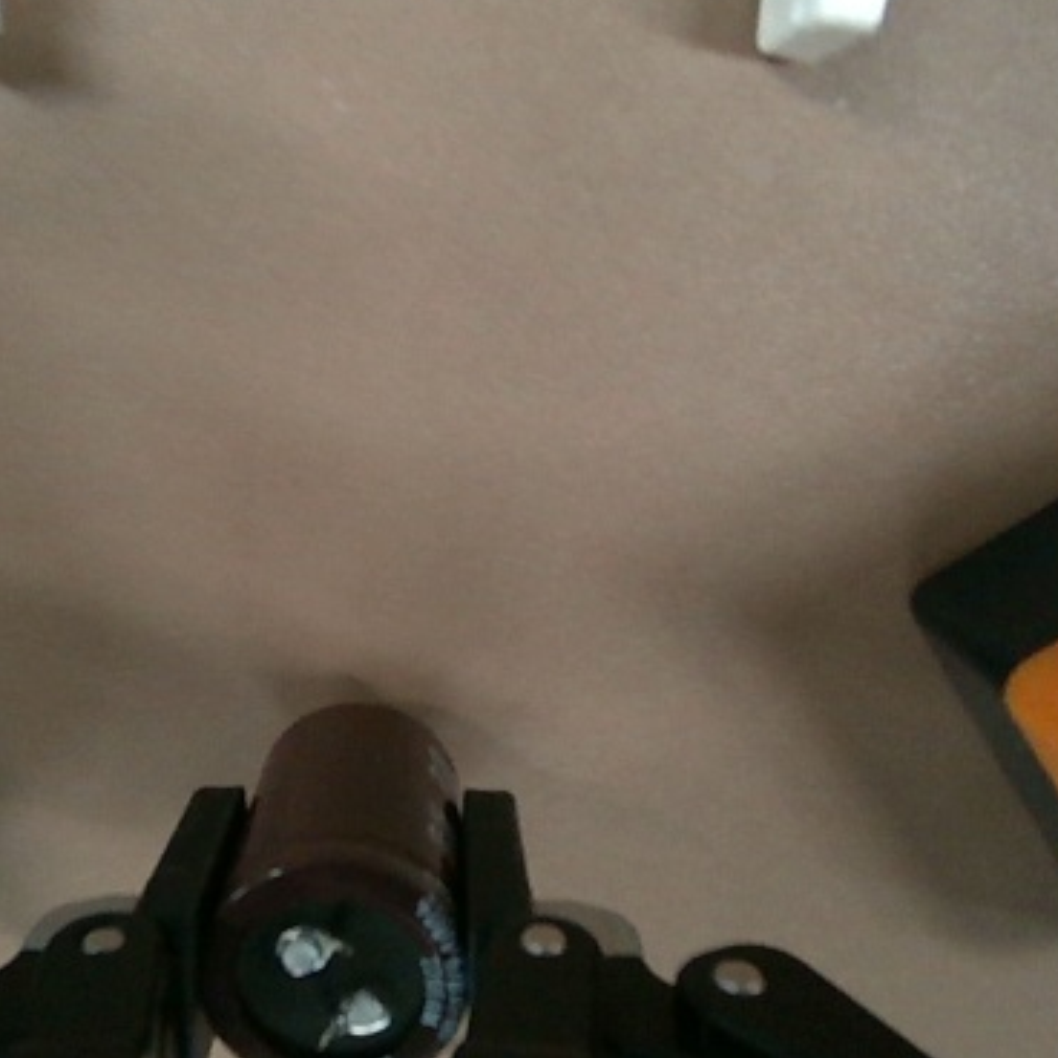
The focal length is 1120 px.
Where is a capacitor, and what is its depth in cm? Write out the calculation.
Location: (337, 987)
Endpoints: (225, 901), (455, 901)
Size in pixels = 455 - 225 = 230 px
Actual size ≈ 2.6 cm
Depth = focal length * actual size / size in pixels = 1120 * 2.6 / 230 = 12.7 cm
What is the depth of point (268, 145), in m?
0.150
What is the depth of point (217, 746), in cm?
17.0
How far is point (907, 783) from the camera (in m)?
0.172
